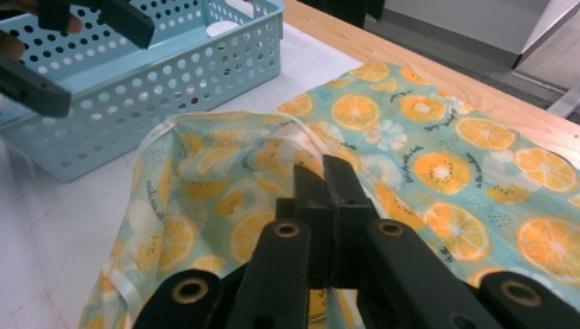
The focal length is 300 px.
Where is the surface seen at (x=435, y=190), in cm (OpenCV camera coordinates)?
(12.4, 2.2, 25.7)

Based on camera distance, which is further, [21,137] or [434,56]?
[434,56]

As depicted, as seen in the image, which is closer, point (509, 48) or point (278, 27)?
point (278, 27)

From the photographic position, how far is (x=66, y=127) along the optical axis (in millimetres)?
256

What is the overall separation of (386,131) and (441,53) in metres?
1.445

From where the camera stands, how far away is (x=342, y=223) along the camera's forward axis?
79mm

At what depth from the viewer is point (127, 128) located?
0.293m

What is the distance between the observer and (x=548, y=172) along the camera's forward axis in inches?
9.88

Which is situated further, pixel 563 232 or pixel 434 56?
pixel 434 56

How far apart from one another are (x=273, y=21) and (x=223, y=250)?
23.9 centimetres

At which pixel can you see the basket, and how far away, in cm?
[170,74], 28.6 cm

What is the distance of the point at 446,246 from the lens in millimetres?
225

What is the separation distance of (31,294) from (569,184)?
0.428m

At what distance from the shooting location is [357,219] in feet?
0.258

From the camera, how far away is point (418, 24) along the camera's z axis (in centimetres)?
157.8

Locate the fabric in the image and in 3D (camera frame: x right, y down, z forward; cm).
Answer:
[431, 152], at (13.2, -1.1, 28.1)

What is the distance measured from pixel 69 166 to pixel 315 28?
40.0 centimetres

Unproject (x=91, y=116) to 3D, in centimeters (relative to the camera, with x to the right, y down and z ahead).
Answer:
(-17.3, -4.2, 26.3)

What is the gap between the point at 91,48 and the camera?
40.3 cm
